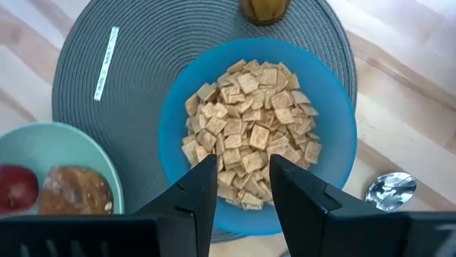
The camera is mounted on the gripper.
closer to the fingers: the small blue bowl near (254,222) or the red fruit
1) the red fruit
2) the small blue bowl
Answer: 2
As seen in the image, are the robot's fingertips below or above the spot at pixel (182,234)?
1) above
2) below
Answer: 1
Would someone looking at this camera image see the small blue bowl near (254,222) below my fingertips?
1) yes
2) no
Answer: 1
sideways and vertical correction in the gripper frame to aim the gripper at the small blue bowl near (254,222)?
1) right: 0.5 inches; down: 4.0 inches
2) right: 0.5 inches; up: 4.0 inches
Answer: 1
